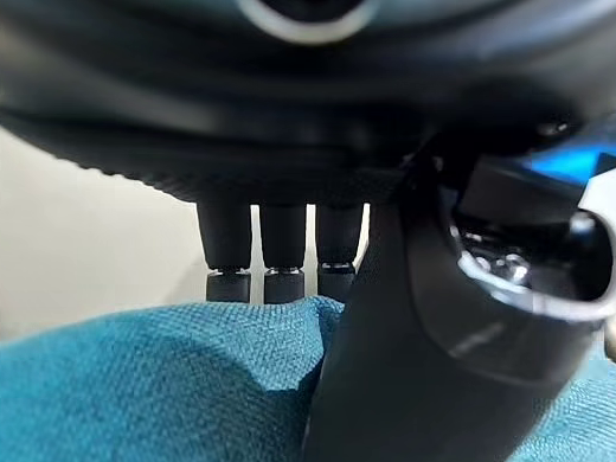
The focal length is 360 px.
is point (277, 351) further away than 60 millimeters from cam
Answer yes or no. yes
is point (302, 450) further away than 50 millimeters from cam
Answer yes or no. yes
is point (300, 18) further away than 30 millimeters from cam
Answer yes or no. yes
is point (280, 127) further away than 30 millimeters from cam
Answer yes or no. yes
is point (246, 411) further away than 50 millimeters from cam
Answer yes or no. yes
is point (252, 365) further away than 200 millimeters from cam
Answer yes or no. no
